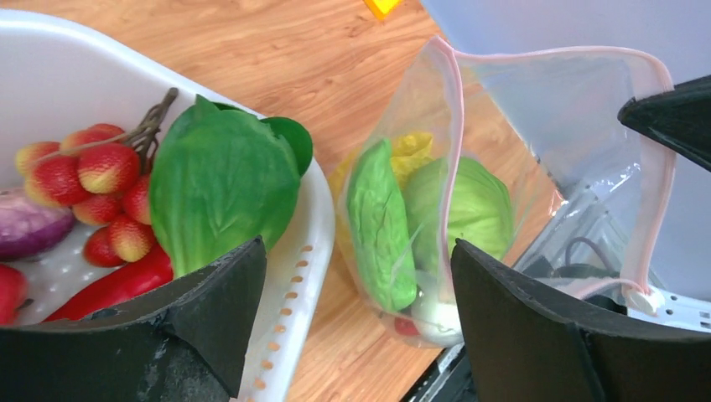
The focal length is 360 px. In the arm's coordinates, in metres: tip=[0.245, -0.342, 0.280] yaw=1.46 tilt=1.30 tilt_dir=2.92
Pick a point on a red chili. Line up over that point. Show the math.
Red chili: pixel (142, 275)
Spot straight below the gripper: (294, 288)
Gap right in the picture ≈ -0.109 m
Gap up in the picture ≈ 0.016 m
Picture right, in the arm's axes = (cos(yaw), sin(yaw)) = (cos(1.46), sin(1.46)) = (0.111, 0.994)
Picture up, in the arm's axes = (-sin(yaw), cos(yaw)) = (-0.994, 0.111)
Move = gap right × picture right + gap up × picture up = -0.109 × (0.111, 0.994) + 0.016 × (-0.994, 0.111) = (-0.028, -0.107) m
Goal = tip + move = (0.245, -0.342) + (-0.028, -0.107) = (0.217, -0.449) m
Distance to move = √((-0.028)² + (-0.107)²) = 0.111 m
Lined up already (within 0.02 m)? 0.111 ≥ 0.02, so no
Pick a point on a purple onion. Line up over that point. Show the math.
Purple onion: pixel (35, 225)
Spot straight below the gripper: (294, 288)
Gap right in the picture ≈ -0.184 m
Gap up in the picture ≈ 0.045 m
Picture right, in the arm's axes = (cos(yaw), sin(yaw)) = (cos(1.46), sin(1.46)) = (0.111, 0.994)
Picture up, in the arm's axes = (-sin(yaw), cos(yaw)) = (-0.994, 0.111)
Move = gap right × picture right + gap up × picture up = -0.184 × (0.111, 0.994) + 0.045 × (-0.994, 0.111) = (-0.065, -0.178) m
Goal = tip + move = (0.245, -0.342) + (-0.065, -0.178) = (0.180, -0.520) m
Distance to move = √((-0.065)² + (-0.178)²) = 0.189 m
Lined up already (within 0.02 m)? 0.189 ≥ 0.02, so no
